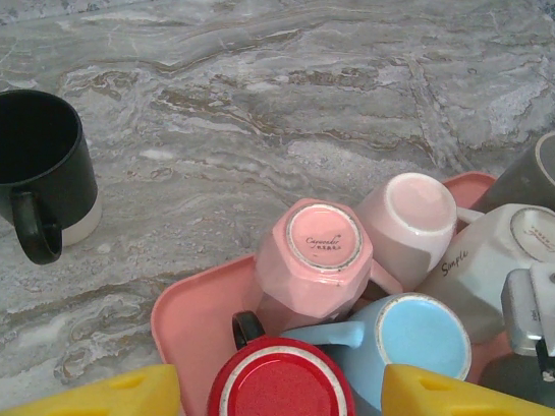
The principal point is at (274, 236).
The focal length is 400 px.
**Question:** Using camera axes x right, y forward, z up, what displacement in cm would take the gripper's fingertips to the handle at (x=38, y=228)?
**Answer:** [-15.5, 16.4, 4.0]

